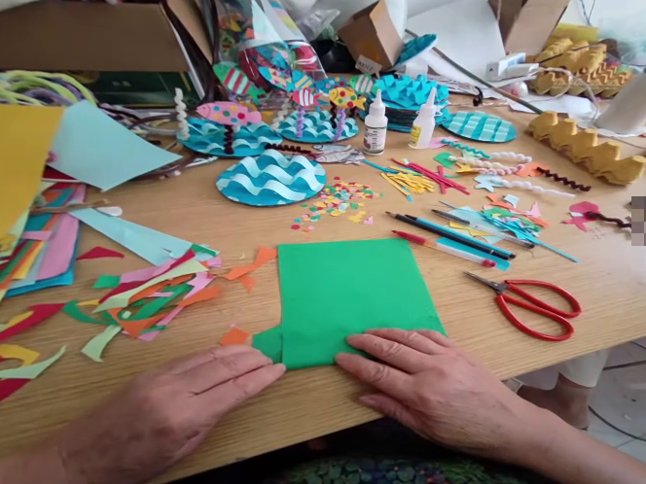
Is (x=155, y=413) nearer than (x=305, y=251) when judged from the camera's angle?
Yes

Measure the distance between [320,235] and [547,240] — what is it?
0.903 feet

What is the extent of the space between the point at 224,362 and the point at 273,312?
0.261 ft

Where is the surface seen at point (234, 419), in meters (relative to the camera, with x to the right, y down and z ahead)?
(-0.060, 0.166, 0.224)

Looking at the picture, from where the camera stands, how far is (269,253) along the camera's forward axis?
34.1 cm

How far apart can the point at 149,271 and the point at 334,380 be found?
22.3 cm

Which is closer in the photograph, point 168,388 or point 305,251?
point 168,388

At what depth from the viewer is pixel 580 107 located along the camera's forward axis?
23.84 inches

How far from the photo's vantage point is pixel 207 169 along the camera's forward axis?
0.458 m

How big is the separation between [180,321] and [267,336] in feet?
0.258

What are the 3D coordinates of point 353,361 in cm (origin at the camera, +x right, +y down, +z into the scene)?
(2.4, 11.8, 22.3)

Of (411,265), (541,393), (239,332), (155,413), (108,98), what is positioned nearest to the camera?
(155,413)

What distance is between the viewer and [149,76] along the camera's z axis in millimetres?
546

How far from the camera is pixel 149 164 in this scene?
1.467 feet

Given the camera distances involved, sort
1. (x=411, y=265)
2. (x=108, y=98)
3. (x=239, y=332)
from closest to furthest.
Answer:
(x=239, y=332) → (x=411, y=265) → (x=108, y=98)

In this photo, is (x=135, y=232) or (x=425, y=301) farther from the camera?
(x=135, y=232)

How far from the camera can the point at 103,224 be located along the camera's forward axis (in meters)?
0.381

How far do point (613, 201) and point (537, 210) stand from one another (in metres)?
0.131

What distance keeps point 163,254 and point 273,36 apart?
0.508m

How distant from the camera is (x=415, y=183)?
0.420m

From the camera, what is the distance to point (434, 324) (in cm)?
26.2

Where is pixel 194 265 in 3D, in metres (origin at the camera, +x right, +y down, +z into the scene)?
(-0.121, 0.031, 0.325)

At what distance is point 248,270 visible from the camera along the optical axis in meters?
0.323
